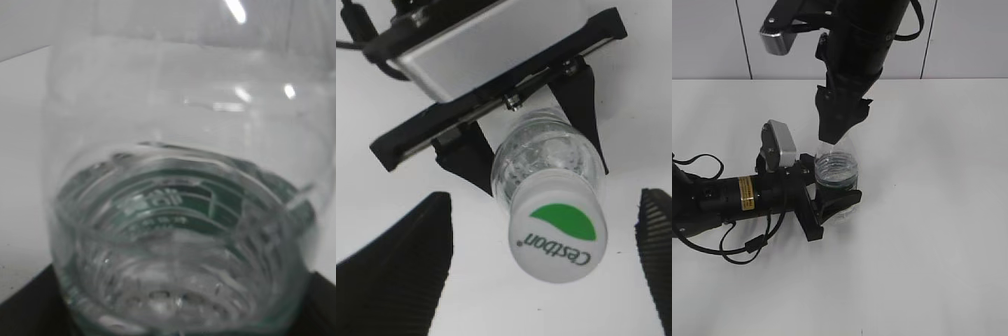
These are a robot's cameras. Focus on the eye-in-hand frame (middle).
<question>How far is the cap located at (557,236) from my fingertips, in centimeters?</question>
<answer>1.4</answer>
